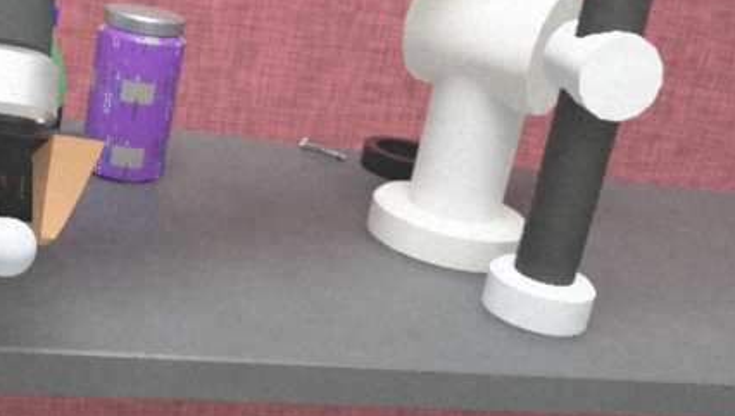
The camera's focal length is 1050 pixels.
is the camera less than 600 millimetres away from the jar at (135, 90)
No
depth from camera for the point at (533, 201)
I'd say 781 millimetres.
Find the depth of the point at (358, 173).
Its depth is about 1088 millimetres.
